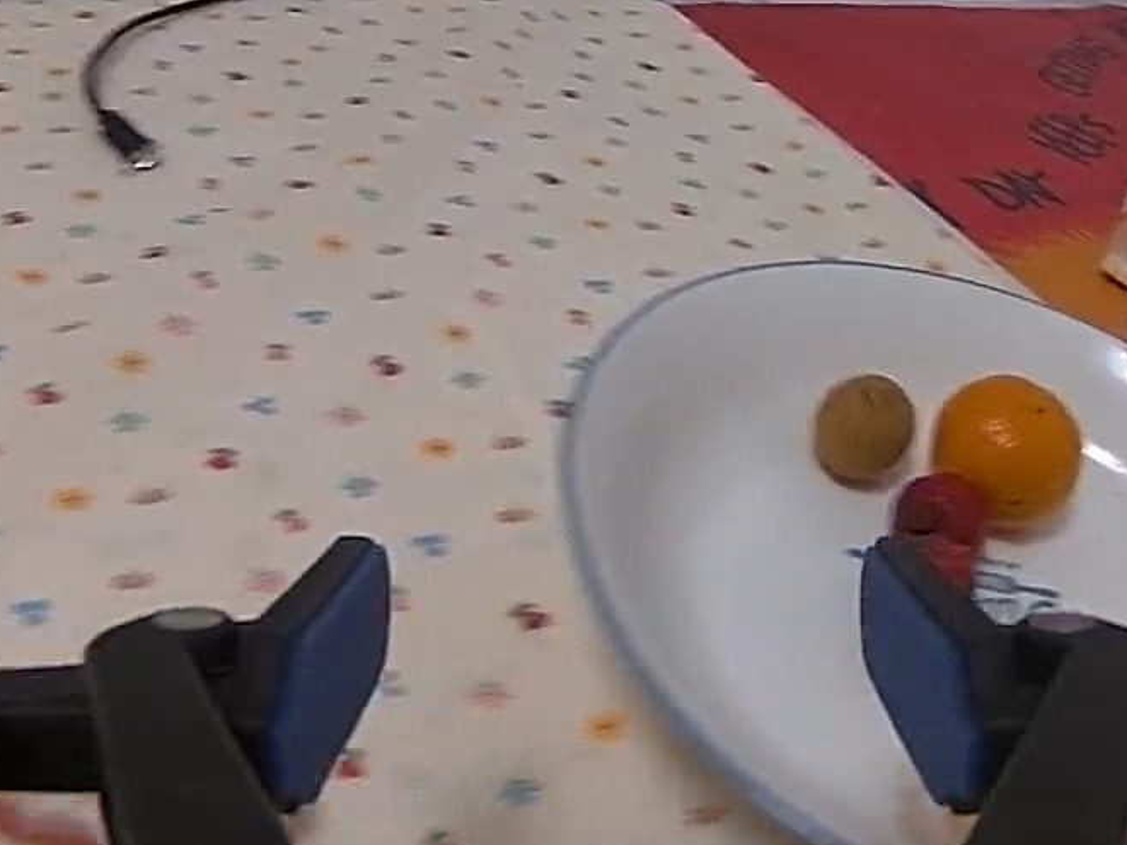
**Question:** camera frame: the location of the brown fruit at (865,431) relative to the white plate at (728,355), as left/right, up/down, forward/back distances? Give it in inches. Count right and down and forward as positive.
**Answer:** [1.3, 0.7, -0.4]

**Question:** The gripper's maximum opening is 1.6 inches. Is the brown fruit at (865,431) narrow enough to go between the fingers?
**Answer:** yes

